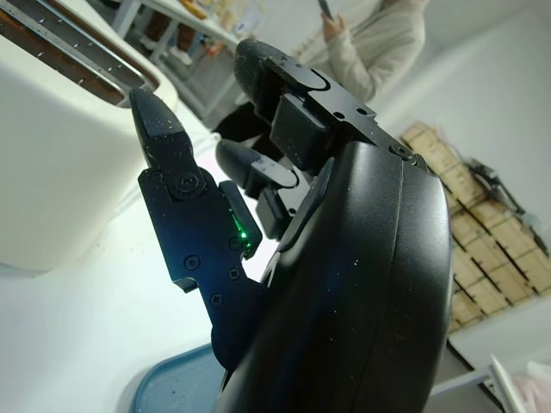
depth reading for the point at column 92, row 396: 18.5 centimetres.
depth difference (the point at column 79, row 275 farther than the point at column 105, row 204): 4.7 centimetres.
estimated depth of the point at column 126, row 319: 23.5 centimetres.
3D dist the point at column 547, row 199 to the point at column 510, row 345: 145.8 centimetres.
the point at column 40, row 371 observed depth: 17.3 centimetres.
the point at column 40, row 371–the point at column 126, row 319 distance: 6.9 centimetres.
